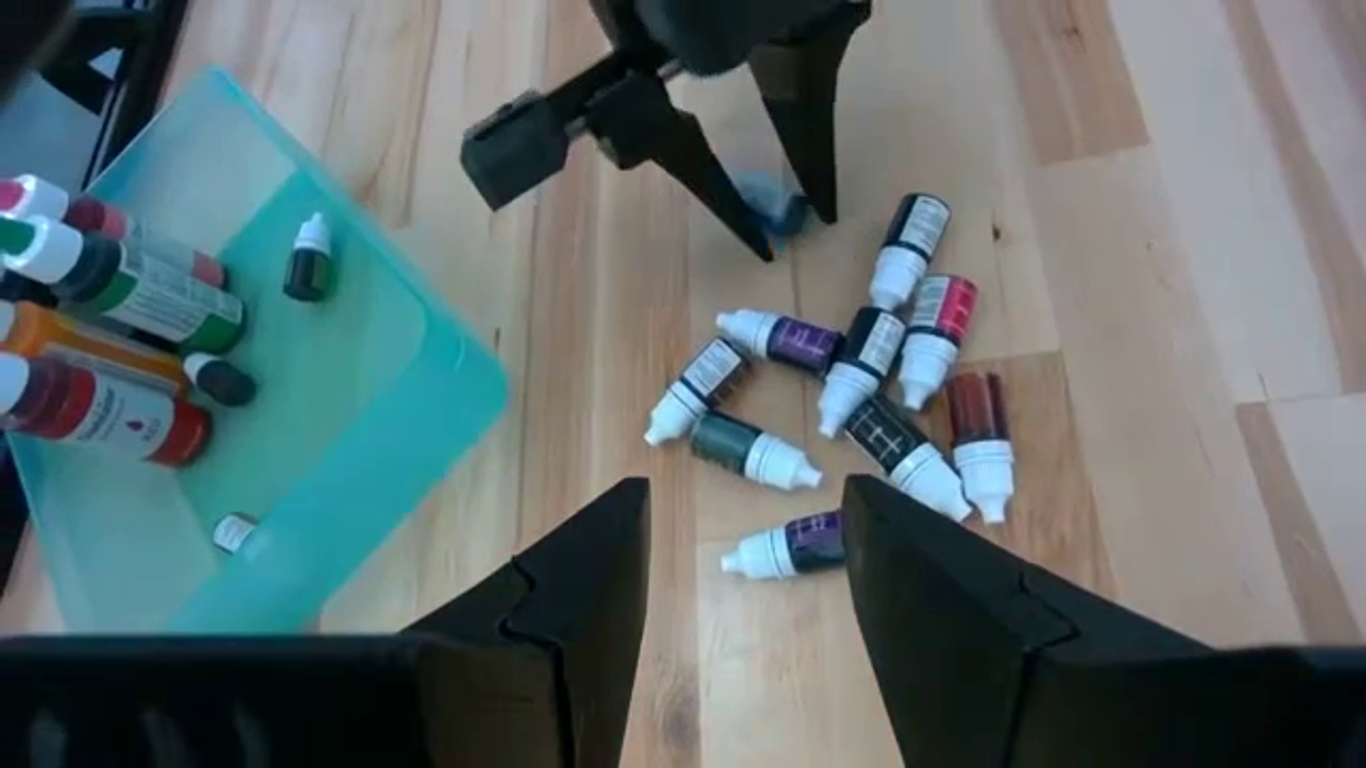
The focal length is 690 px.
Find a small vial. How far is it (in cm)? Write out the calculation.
Location: (733, 444)
Edge pixels: (694, 428), (820, 482)
Apparent size = √((820 − 694)² + (482 − 428)²) = 137 px
Actual size ≈ 4.8 cm
Distance = focal length × actual size / apparent size = 690 × 4.8 / 137 = 24.2 cm
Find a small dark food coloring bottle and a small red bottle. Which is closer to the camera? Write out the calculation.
Small dark food coloring bottle: at (876, 333), depth ≈ 24.0 cm
Small red bottle: at (69, 404), depth ≈ 30.1 cm
Comparison: 24.0 < 30.1
Closer: small dark food coloring bottle
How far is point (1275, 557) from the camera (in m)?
0.198
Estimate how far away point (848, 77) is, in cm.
30.0
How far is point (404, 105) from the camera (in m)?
0.397
